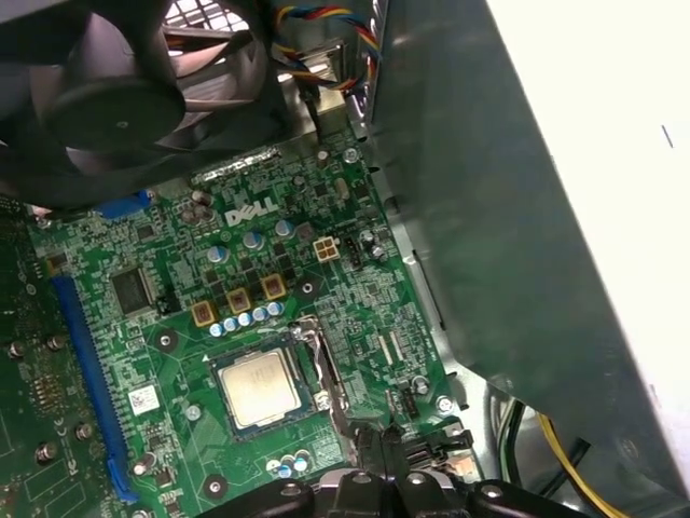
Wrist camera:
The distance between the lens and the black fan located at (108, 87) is 10.5 centimeters.
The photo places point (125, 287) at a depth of 21.3 centimeters.
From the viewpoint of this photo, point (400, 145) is 17.5 centimeters away.
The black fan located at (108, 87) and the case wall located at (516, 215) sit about 10.4 centimeters from each other.
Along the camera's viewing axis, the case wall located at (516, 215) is 9.7 centimeters out.
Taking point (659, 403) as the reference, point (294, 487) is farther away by 2.3 centimeters.
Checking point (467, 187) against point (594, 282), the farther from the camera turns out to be point (467, 187).
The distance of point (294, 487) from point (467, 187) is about 8.9 centimeters.
